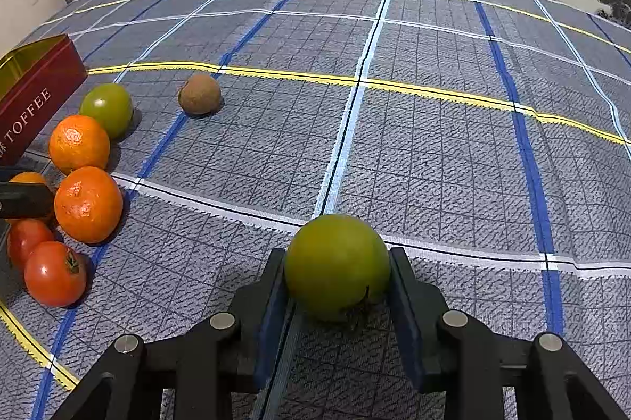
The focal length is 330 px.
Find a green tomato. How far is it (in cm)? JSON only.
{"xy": [337, 266], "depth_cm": 9.4}
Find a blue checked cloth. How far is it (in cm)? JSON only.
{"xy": [445, 143], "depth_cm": 17.1}
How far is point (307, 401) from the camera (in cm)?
9.5
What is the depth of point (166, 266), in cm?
12.8
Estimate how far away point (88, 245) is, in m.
0.132
